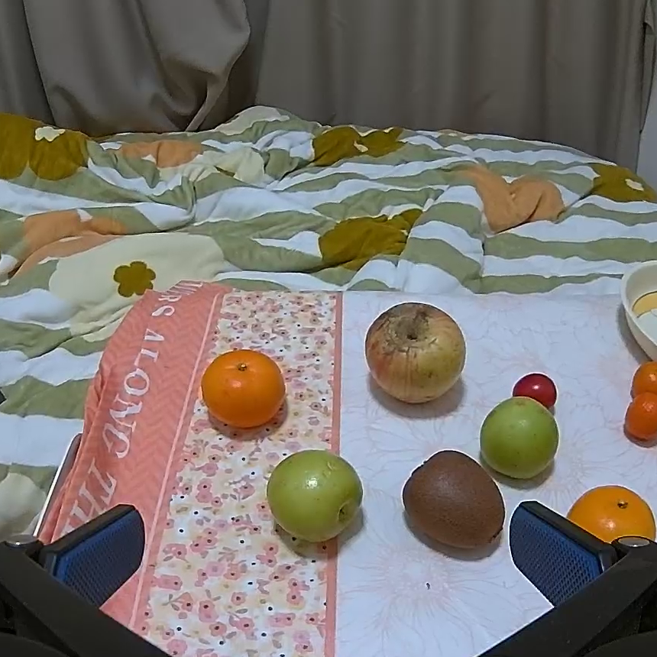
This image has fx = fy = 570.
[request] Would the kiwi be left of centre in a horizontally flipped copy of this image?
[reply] Yes
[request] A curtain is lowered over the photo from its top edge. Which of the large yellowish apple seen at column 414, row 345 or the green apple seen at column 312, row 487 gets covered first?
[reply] The large yellowish apple
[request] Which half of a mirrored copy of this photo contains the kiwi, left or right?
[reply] Left
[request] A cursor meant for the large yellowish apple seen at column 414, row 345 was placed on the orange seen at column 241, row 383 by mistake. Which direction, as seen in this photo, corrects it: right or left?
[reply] Right
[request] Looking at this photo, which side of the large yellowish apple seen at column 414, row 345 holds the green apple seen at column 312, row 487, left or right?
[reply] Left
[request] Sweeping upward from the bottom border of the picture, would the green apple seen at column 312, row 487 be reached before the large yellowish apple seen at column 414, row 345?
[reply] Yes
